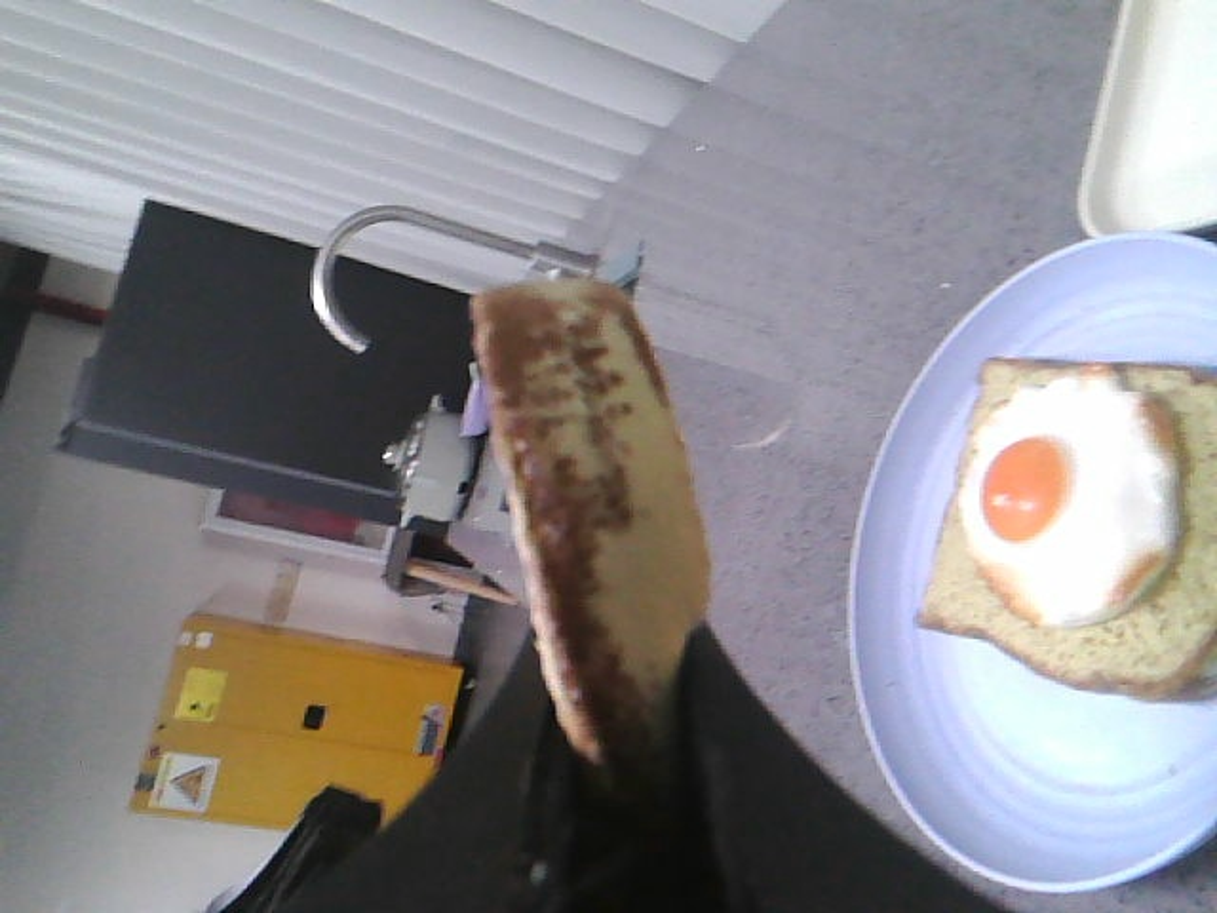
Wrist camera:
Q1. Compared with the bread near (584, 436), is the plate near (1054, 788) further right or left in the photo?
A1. right

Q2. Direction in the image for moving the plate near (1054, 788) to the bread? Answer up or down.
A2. up

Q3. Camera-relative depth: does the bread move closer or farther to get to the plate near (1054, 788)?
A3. farther

